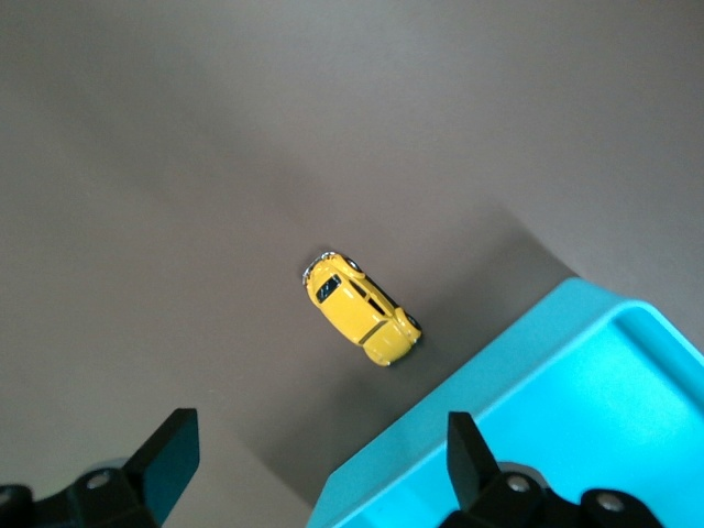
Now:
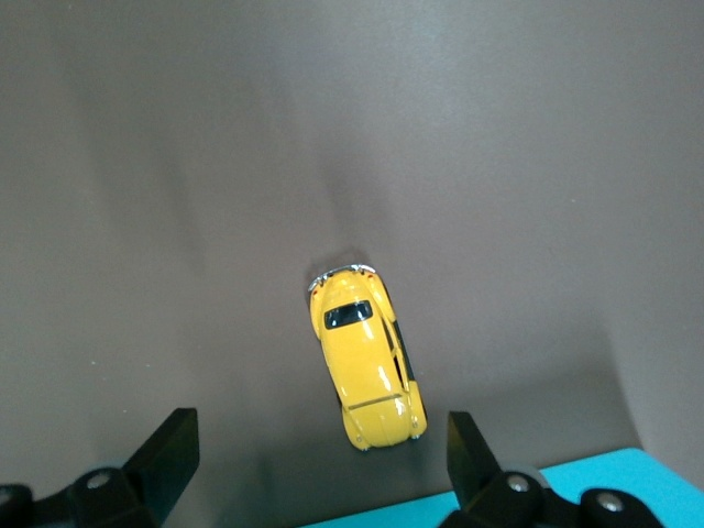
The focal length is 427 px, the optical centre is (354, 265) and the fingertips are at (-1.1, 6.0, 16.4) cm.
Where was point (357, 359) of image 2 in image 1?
[347, 312]
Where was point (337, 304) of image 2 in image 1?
[320, 284]
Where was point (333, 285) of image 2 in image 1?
[314, 274]
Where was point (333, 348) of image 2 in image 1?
[330, 312]
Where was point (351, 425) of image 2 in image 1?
[371, 353]
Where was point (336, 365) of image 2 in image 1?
[336, 322]
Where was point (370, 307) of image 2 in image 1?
[338, 277]
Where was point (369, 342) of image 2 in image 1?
[349, 298]
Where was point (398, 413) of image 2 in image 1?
[397, 331]
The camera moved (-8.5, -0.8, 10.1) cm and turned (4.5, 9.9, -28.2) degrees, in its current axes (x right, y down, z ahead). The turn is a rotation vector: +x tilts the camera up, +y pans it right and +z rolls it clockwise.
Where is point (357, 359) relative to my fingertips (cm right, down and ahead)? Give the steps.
In image 1: (347, 312)
Lens distortion: small
With the camera's turn undone = (347, 312) rotated by (-4.5, -9.9, 28.2) degrees = (244, 319)
Shift in x = 244 - 357 = -113 px
Pixels from centre = 244 - 354 = -110 px
Depth = (focal length * move right - pixels from centre * move ahead) / shift = (427 * (-8.5) - (-110) * 10.1) / (-113) = (-3629.5 - (-1111)) / (-113) = -2518.5 / (-113) = 22.3 cm
Right of the camera = (x - centre x) * depth / focal length = (357 - 354) * 22.3 / 427 = 0.2 cm
Down from the camera = (y - centre y) * depth / focal length = (359 - 265) * 22.3 / 427 = 4.9 cm
Offset = (right, down, depth) - fingertips = (0.2, 4.9, 22.3) - (-1.1, 6.0, 16.4) = (1.3, -1.1, 5.9) cm
Between the fingers? no
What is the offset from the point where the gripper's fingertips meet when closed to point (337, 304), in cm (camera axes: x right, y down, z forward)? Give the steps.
In image 1: (320, 284)
Lens distortion: small
With the camera's turn undone = (320, 284) rotated by (-4.5, -9.9, 28.2) degrees = (233, 280)
Shift in x = 233 - 337 = -104 px
Pixels from centre = 233 - 354 = -121 px
Depth = (focal length * move right - pixels from centre * move ahead) / shift = (427 * (-8.5) - (-121) * 10.1) / (-104) = (-3629.5 - (-1222.1)) / (-104) = -2407.4 / (-104) = 23.1 cm
Right of the camera = (x - centre x) * depth / focal length = (337 - 354) * 23.1 / 427 = -0.9 cm
Down from the camera = (y - centre y) * depth / focal length = (304 - 265) * 23.1 / 427 = 2.1 cm
Offset = (right, down, depth) - fingertips = (-0.9, 2.1, 23.1) - (-1.1, 6.0, 16.4) = (0.2, -3.9, 6.7) cm
Between the fingers? no
